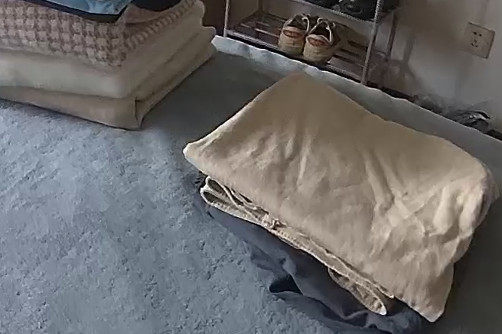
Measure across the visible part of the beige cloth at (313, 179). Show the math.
Physical size: about 22.0 cm
Endpoints: (213, 132), (464, 251)
Size in the image = sqrt((464 - 213)^2 + (251 - 132)^2) = 278 px
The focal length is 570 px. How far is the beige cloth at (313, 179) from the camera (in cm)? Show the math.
Depth = focal length * physical size / size in the image = 570 * 22.0 / 278 = 45.1 cm
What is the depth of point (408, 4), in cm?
141.6
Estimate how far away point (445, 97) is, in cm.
150.8
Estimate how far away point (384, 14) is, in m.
1.32
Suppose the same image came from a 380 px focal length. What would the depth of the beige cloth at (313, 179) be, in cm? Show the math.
Depth = focal length * physical size / size in the image = 380 * 22.0 / 278 = 30.1 cm
